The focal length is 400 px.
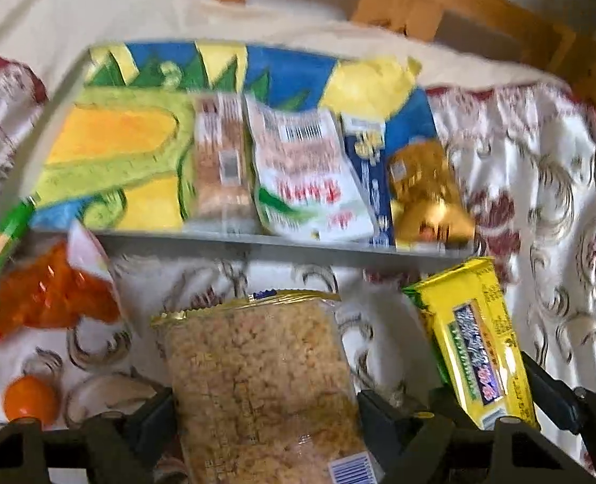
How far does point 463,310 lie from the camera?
18.3 cm

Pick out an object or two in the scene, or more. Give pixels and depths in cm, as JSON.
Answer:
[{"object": "white pouch", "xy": [303, 177], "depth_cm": 31.7}, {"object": "small orange fruit", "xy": [31, 401], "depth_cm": 16.7}, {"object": "orange bag", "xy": [47, 294], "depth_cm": 20.5}, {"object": "biscuit pack", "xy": [220, 161], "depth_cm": 28.0}, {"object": "gold pack", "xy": [425, 199], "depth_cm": 30.3}, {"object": "colourful drawing", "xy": [116, 156], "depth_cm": 30.9}]

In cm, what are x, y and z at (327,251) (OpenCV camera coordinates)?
(1.9, 0.6, 26.5)

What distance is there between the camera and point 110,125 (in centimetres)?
32.9

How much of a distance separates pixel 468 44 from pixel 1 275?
63.1 centimetres

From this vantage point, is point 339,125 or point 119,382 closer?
point 119,382

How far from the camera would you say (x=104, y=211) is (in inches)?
10.89

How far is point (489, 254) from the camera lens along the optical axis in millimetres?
311

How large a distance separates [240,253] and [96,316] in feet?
0.343

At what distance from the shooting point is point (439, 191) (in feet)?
1.003

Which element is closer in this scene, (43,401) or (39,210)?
(43,401)

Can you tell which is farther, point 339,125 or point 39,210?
point 339,125

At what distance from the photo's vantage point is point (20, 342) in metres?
0.205

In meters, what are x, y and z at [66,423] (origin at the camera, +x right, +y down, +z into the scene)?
(-0.132, 0.099, 0.178)

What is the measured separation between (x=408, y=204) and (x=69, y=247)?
0.828 ft

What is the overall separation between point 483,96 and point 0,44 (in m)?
0.556

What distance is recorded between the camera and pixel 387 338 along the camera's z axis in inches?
9.62

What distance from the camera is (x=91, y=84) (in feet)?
1.167
